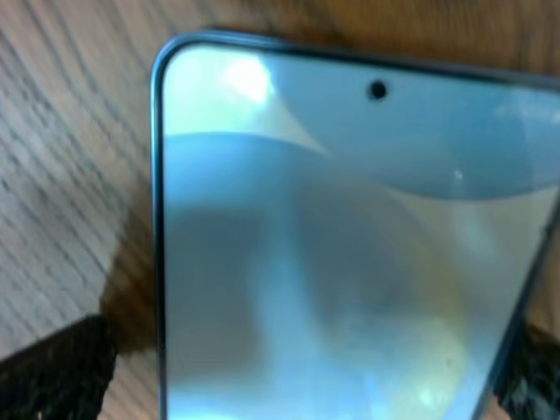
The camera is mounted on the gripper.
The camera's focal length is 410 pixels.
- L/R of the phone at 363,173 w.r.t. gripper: Right
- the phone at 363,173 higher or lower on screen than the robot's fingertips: Higher
